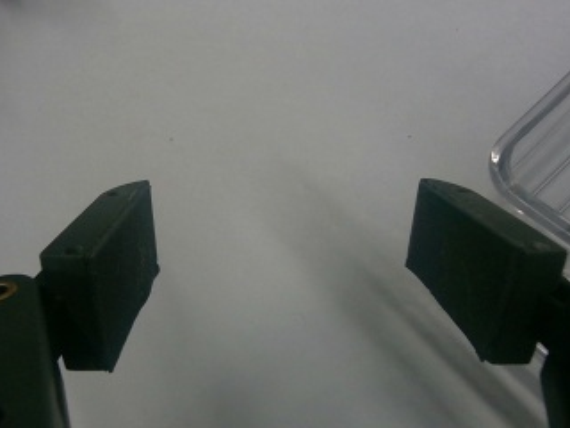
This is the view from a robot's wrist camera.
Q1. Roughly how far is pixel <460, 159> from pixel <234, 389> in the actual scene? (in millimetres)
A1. 124 millimetres

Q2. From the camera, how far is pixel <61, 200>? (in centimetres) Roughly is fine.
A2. 19 centimetres

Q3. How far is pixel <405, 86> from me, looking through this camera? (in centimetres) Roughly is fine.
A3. 18 centimetres

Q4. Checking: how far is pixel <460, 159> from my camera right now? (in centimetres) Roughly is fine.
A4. 16 centimetres

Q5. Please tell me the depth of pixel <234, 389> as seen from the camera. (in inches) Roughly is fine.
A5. 6 inches

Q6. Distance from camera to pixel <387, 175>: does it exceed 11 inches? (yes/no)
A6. no

